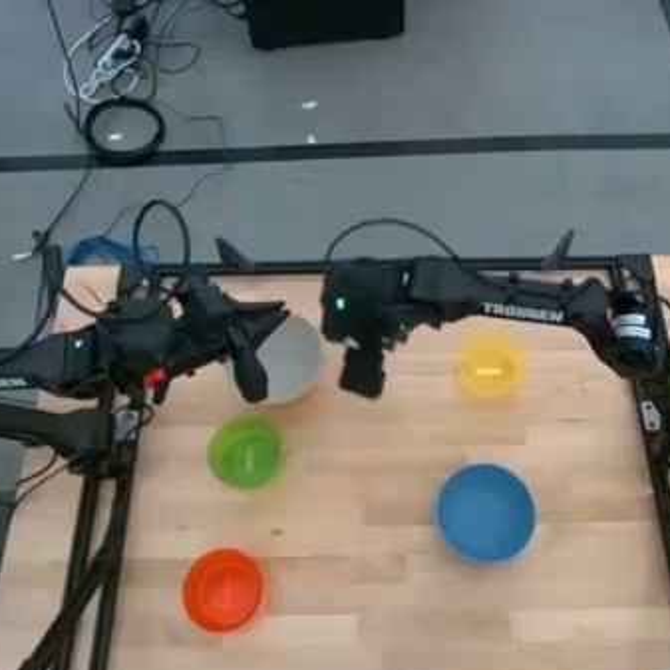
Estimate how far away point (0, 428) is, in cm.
82.1
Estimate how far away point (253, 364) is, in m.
0.73
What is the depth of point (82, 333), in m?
0.71
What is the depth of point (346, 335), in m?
0.85
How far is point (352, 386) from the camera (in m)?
0.85
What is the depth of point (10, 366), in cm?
69.7
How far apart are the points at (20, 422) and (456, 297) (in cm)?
60.0
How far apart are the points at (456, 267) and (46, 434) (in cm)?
59.8
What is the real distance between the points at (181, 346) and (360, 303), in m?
0.22
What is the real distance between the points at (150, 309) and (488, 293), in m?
0.37
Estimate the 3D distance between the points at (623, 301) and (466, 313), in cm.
19.1
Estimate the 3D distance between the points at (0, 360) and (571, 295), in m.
0.64
